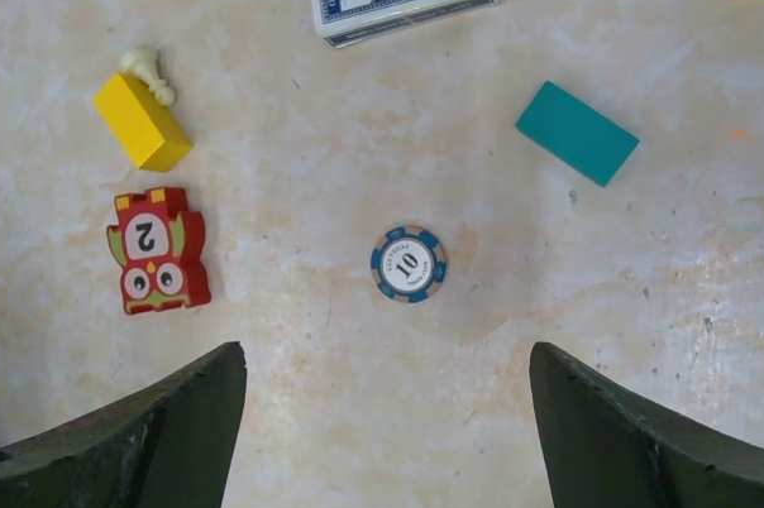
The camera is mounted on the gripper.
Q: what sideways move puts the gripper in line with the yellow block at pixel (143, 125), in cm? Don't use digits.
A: left by fourteen centimetres
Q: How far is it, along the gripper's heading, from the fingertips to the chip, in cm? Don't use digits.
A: eleven centimetres
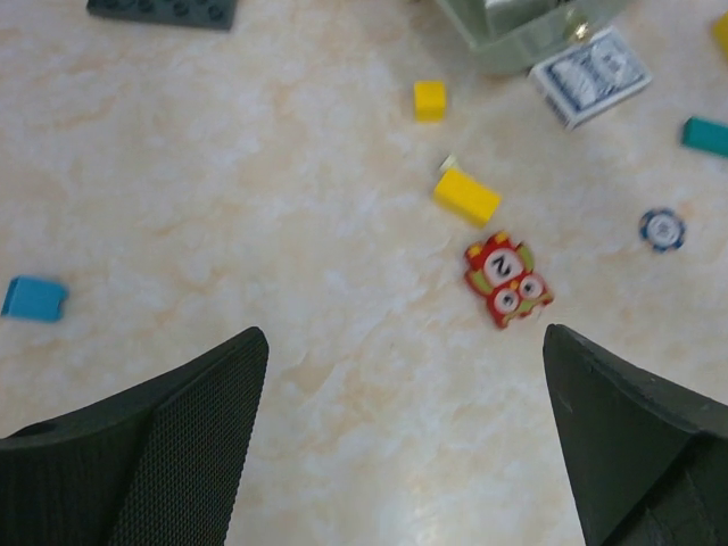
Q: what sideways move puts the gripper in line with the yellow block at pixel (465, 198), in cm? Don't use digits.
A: right by five centimetres
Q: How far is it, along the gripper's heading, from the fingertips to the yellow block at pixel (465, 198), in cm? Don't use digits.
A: twenty-two centimetres
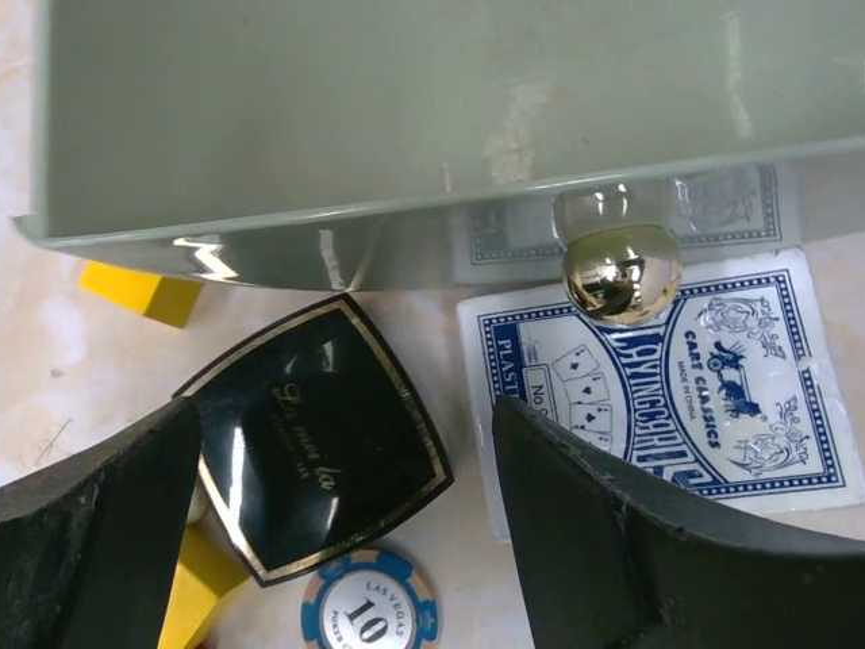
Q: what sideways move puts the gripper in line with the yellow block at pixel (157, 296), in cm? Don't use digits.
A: left by six centimetres
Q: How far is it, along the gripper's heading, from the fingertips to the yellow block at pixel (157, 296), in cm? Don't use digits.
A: four centimetres
